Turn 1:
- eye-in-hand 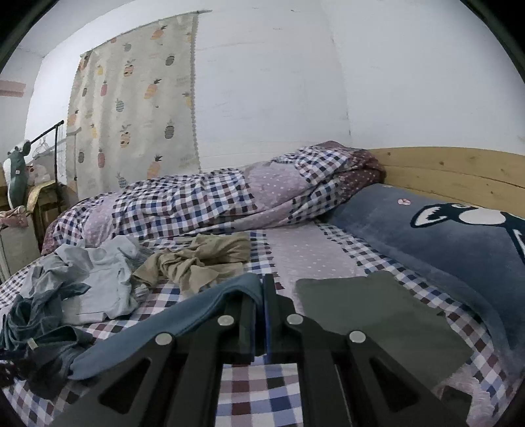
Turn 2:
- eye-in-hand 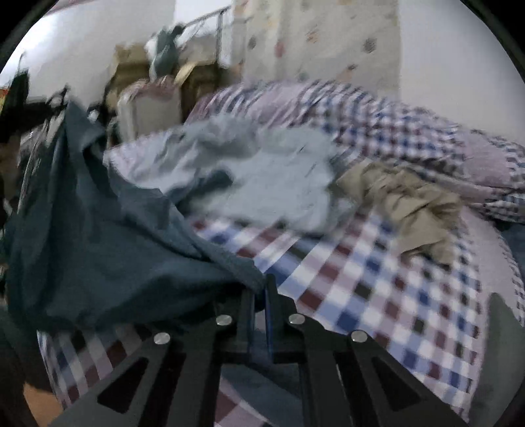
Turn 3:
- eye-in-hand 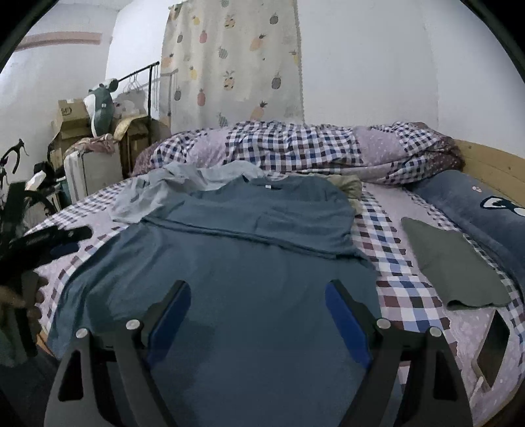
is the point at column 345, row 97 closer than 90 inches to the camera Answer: Yes
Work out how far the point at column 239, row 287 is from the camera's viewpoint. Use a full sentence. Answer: The point at column 239, row 287 is at a depth of 11.3 inches.
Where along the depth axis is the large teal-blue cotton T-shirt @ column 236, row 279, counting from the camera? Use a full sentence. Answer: The depth of the large teal-blue cotton T-shirt @ column 236, row 279 is 11.9 inches.
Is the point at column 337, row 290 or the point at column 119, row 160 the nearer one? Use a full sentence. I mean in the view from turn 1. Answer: In the comparison between the point at column 337, row 290 and the point at column 119, row 160, the closer to the camera is the point at column 337, row 290.
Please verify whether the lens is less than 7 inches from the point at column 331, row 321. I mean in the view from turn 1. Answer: No
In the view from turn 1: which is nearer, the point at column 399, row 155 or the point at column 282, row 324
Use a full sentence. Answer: Of the point at column 282, row 324 and the point at column 399, row 155, the one nearer the lens is the point at column 282, row 324.
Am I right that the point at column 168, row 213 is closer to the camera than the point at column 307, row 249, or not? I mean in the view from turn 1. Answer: No
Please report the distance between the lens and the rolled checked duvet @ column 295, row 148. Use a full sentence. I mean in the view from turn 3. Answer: The rolled checked duvet @ column 295, row 148 appears at a camera distance of 35.1 inches.
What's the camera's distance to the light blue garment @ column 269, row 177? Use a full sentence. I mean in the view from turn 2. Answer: The picture puts the light blue garment @ column 269, row 177 at a depth of 17.1 inches.
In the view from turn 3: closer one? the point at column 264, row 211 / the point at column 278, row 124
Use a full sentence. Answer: Comparing how far the point at column 264, row 211 and the point at column 278, row 124 are from the camera, the nearer is the point at column 264, row 211.
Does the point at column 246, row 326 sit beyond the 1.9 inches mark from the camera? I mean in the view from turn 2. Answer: Yes
